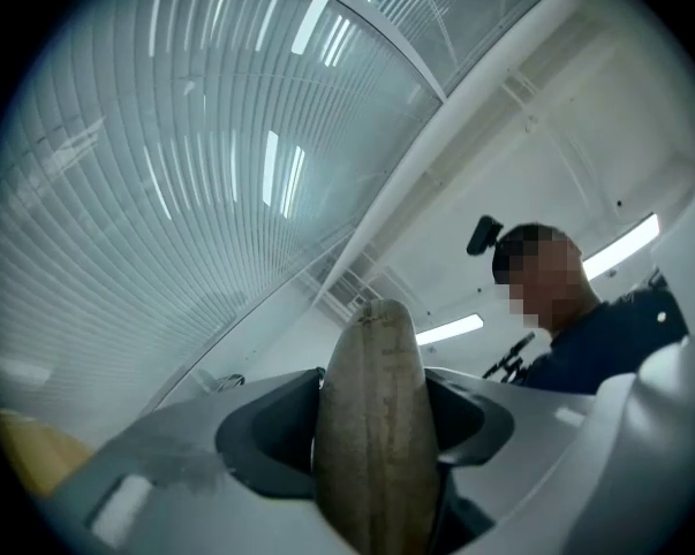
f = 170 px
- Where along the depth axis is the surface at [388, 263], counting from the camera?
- about 3147 millimetres
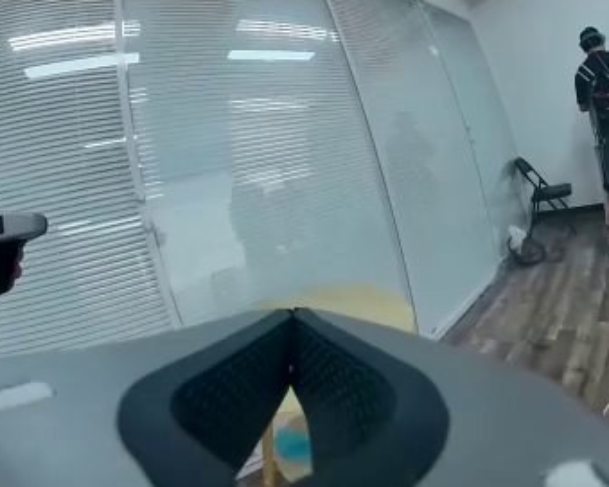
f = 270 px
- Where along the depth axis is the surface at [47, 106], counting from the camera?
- about 671 millimetres
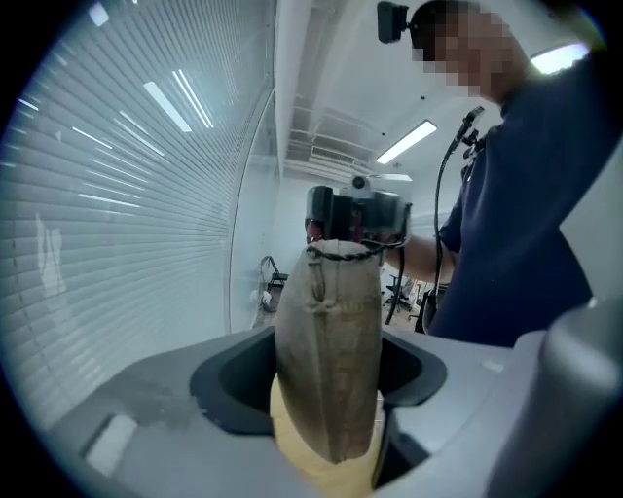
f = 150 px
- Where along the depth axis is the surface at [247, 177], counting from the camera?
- about 990 millimetres
